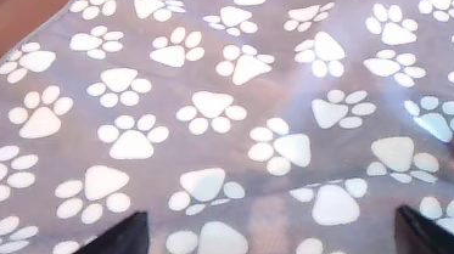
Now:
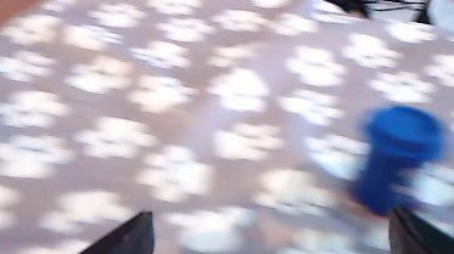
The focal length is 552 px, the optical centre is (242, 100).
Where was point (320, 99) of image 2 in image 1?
[403, 58]
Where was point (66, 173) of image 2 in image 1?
[168, 152]
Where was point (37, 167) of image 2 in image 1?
[139, 147]
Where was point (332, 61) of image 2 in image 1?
[407, 17]
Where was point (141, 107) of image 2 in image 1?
[224, 79]
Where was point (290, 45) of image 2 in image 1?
[362, 3]
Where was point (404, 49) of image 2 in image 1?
out of view
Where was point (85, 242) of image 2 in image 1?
[212, 223]
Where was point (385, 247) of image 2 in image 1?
out of view
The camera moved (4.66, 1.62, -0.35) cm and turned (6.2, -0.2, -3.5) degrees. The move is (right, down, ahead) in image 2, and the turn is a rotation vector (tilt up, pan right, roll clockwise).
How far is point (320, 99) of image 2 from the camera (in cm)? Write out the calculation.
In image 1: (403, 58)
Lens distortion: small
Without the rotation = (403, 58) rotated by (-6.2, 0.2, 3.5) degrees = (405, 128)
Disparity in x = 405 - 320 = 85 px
Pixels from centre = 405 - 242 = 163 px
Depth = (focal length * move right - pixels from centre * move ahead) / disparity = (552 * 4.66 - 163 * (-0.35)) / 85 = (2572.32 - (-57.05)) / 85 = 2629.37 / 85 = 30.9 cm
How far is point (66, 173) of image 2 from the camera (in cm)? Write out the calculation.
In image 1: (168, 152)
Lens distortion: small
Without the rotation = (168, 152) rotated by (-6.2, 0.2, 3.5) degrees = (164, 208)
Disparity in x = 164 - 66 = 98 px
Pixels from centre = 164 - 242 = -78 px
Depth = (focal length * move right - pixels from centre * move ahead) / disparity = (552 * 4.66 - (-78) * (-0.35)) / 98 = (2572.32 - 27.3) / 98 = 2545.02 / 98 = 26.0 cm
